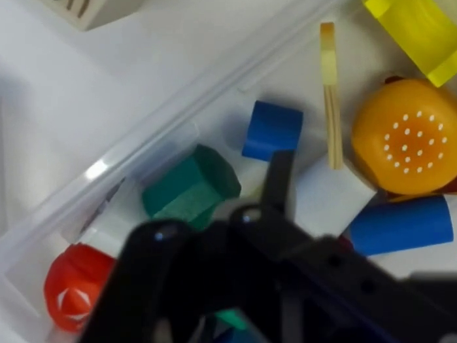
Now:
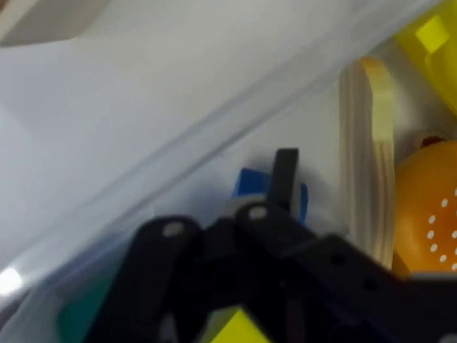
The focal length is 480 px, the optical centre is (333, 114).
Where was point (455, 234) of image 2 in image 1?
[404, 147]
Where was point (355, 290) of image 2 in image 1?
on the gripper
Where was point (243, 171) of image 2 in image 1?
[257, 102]
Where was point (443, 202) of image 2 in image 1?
[395, 125]
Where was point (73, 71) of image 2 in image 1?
[136, 35]
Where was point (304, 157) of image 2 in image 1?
[298, 91]
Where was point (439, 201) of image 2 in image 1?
[392, 124]
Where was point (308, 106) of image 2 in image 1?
[299, 55]
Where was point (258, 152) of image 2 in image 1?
[267, 88]
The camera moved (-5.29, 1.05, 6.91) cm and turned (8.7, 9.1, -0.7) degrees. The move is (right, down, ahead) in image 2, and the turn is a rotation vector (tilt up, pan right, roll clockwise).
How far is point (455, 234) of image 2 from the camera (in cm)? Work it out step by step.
Same point in image 1: (404, 147)
Lens distortion: small
Corrected for the turn = (404, 147) rotated by (-8.7, -9.1, 0.7) degrees = (327, 221)
Disparity in x = 327 - 455 = -128 px
Pixels from centre = 327 - 333 = -6 px
Depth = (focal length * move right - pixels from centre * move ahead) / disparity = (480 * (-5.29) - (-6) * 6.91) / (-128) = (-2539.2 - (-41.46)) / (-128) = -2497.74 / (-128) = 19.5 cm
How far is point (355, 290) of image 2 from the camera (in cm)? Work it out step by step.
Same point in image 1: it moves with the camera, so can't triangulate
Depth ≈ 8.4 cm
